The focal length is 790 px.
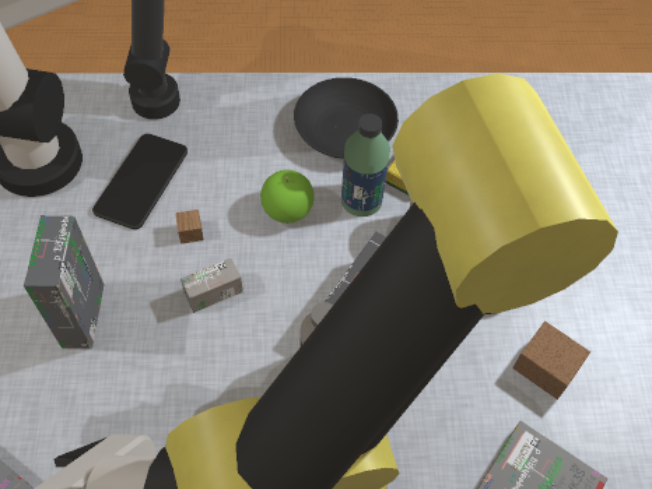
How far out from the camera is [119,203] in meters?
1.14

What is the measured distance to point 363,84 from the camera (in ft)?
4.06

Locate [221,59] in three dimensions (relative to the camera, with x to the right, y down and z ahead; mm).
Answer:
(-297, -528, 2251)

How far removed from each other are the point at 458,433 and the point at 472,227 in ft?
1.87

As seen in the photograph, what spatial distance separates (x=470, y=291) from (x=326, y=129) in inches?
30.05

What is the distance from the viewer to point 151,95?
3.937ft

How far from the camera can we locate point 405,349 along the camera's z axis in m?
0.52

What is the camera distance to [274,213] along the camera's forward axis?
109.3cm

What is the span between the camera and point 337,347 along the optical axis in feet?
1.75

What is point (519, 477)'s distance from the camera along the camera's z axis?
0.93 m

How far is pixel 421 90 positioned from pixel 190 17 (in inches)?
49.96

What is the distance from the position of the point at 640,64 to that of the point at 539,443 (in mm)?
1679

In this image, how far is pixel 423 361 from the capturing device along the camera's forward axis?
527mm

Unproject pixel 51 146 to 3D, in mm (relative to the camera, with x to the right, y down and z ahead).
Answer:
(-387, -139, 1121)
